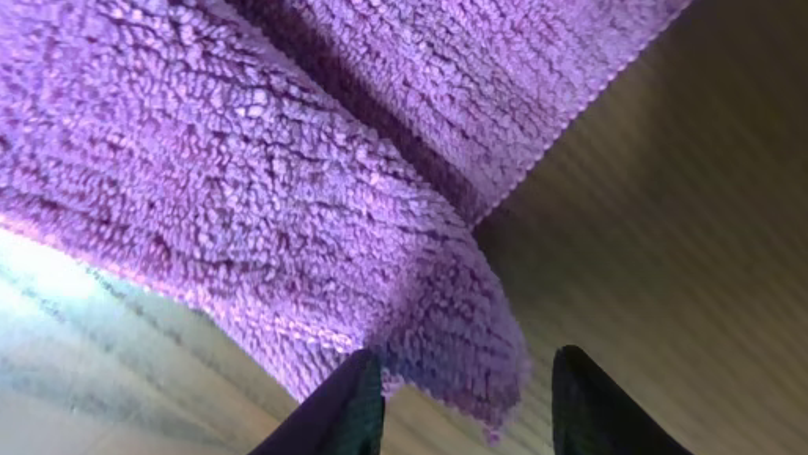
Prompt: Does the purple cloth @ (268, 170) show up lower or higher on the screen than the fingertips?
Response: higher

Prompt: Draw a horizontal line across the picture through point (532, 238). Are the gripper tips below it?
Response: yes

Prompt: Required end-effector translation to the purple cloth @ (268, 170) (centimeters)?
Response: left: 3.7 cm / up: 3.5 cm / forward: 1.9 cm

